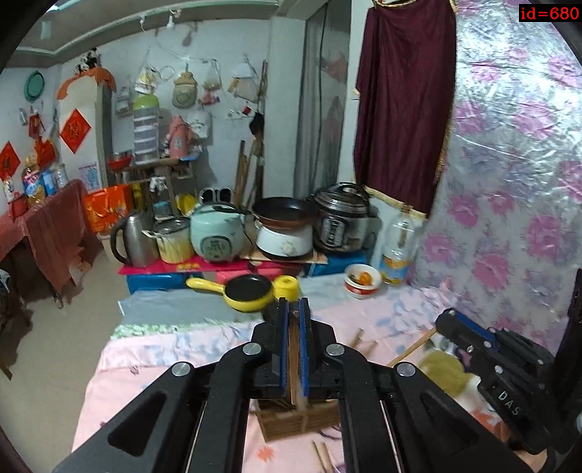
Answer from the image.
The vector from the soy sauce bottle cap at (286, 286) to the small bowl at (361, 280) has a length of 46.7 cm.
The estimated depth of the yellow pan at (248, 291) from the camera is 65.0 cm.
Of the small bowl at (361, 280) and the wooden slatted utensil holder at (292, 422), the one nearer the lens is the wooden slatted utensil holder.
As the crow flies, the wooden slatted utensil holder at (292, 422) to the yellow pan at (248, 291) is 42.8 cm.
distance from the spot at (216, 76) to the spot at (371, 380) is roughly 237.8 cm
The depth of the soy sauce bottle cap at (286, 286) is 29.9 cm.
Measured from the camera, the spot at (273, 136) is 198.7 cm away.
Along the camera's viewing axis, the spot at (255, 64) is 170.5 cm out.
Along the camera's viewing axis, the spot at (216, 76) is 169.0 cm out.
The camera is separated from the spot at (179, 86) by 160.3 cm.
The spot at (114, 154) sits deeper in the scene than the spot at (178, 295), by 68.4 cm.
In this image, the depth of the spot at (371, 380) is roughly 6.1 cm.
